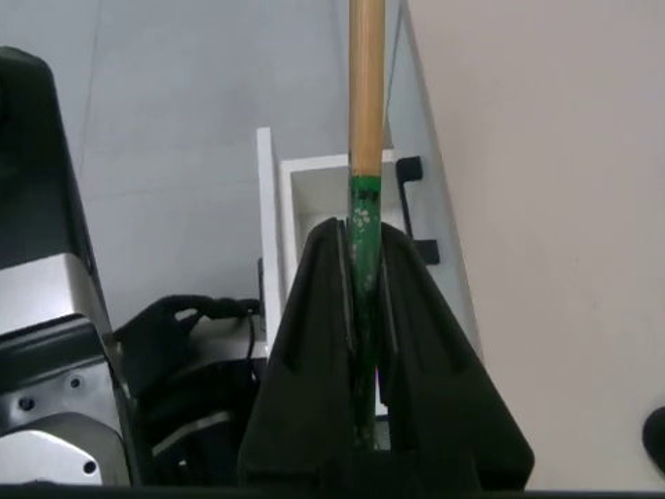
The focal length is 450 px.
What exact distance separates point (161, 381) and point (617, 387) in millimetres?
710

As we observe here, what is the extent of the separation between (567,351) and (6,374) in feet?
1.190

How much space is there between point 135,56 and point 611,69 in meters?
1.381

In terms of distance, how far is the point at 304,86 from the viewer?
119.9 centimetres

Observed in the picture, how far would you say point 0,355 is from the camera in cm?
30.8

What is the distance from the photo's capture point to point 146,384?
74.5 cm

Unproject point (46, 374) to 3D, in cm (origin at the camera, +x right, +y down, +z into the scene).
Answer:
(-20.9, 9.2, 32.3)

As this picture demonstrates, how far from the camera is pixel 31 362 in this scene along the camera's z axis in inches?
12.49

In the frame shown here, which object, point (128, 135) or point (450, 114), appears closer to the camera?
point (450, 114)

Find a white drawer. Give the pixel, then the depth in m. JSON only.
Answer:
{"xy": [297, 194], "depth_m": 0.601}

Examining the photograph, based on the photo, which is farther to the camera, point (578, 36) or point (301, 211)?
point (301, 211)

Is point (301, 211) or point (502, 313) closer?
point (502, 313)

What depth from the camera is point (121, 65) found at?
1.323 m

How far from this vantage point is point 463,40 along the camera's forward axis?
0.282 metres

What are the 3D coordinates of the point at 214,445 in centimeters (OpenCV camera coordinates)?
(-20.5, 33.9, 77.3)

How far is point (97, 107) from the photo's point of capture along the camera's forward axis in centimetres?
128.5

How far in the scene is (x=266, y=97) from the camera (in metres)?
1.209

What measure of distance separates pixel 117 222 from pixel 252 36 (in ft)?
2.121
